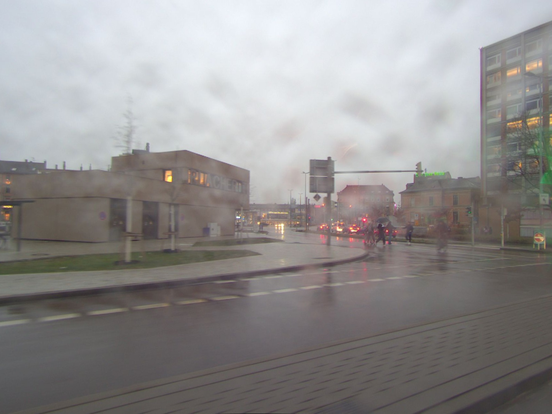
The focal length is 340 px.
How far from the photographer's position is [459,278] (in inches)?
349

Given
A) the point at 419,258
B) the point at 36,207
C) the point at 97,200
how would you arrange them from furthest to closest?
1. the point at 419,258
2. the point at 36,207
3. the point at 97,200

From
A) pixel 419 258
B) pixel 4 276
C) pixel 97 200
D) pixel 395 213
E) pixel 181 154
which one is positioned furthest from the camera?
pixel 395 213

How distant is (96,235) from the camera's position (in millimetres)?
21303

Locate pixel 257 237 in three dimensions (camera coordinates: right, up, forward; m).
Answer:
(-1.59, -2.49, 29.18)

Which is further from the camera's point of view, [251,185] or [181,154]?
[181,154]

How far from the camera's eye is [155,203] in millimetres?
26712

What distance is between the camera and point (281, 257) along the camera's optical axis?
13429mm

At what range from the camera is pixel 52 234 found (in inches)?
892

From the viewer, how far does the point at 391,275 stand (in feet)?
30.4

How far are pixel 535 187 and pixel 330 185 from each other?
1450 centimetres

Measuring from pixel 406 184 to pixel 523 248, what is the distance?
35890 millimetres

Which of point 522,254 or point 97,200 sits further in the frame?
point 522,254

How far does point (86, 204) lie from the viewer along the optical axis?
2147 centimetres

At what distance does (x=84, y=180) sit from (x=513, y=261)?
2956cm

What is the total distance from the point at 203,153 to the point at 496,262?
25.4m

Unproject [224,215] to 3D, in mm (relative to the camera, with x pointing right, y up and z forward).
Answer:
(-5579, -926, 36443)

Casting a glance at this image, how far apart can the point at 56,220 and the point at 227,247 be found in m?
12.9

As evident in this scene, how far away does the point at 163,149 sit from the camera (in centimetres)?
3062

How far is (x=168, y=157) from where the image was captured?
30442 millimetres

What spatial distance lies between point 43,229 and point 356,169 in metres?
22.9

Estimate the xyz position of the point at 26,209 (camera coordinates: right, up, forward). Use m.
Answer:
(-18.14, -0.20, 23.82)
